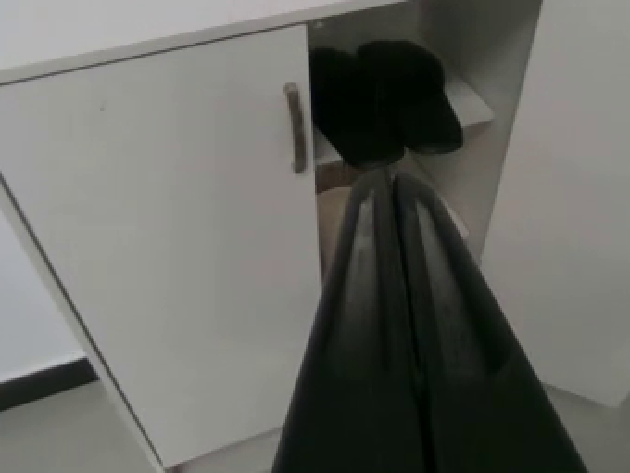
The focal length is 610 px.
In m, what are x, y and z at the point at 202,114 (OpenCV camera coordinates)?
(-0.085, -0.094, 0.470)

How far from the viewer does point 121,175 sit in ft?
1.58

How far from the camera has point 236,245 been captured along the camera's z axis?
59.0 cm

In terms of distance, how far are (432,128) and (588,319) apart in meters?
0.35

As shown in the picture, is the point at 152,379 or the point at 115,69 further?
the point at 152,379

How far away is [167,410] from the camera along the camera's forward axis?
753 millimetres

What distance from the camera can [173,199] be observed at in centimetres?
51.9

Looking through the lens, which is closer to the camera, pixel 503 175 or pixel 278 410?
pixel 503 175

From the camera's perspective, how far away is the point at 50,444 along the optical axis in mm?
1039

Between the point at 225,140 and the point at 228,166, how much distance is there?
28mm

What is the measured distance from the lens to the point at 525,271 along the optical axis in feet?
2.52

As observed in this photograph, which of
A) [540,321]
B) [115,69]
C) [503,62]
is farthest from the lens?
[540,321]

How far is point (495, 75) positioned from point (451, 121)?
7.0 cm

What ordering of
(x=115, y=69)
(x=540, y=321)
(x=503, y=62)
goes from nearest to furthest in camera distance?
(x=115, y=69) → (x=503, y=62) → (x=540, y=321)

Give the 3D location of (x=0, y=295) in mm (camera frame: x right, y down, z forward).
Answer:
(-452, 85, 909)

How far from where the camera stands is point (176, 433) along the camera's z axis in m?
0.80

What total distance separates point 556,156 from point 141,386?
516 mm

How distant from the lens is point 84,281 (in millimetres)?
547

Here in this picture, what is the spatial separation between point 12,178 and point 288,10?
233mm

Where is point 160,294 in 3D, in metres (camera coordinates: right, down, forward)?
(-0.147, 0.054, 0.597)

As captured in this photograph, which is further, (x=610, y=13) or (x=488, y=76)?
(x=488, y=76)

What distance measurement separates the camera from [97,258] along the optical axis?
535 millimetres

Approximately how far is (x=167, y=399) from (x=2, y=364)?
430mm
